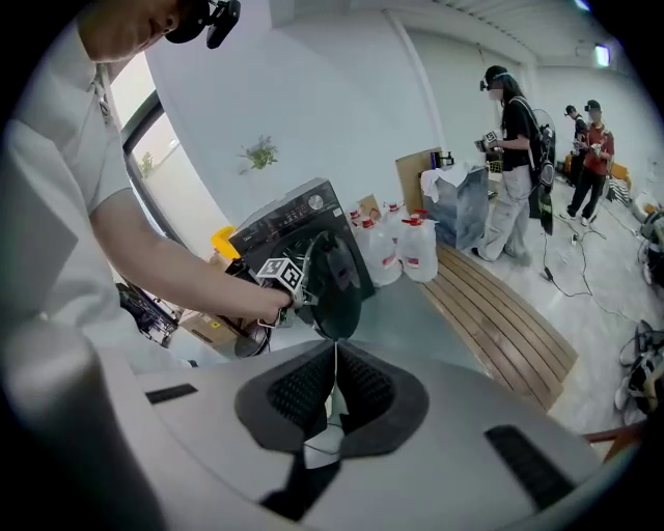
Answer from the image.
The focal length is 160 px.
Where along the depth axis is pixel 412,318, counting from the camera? Around 90.9 cm.
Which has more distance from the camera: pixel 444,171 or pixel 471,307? Pixel 444,171.
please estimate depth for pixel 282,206 Around 67.4 cm.
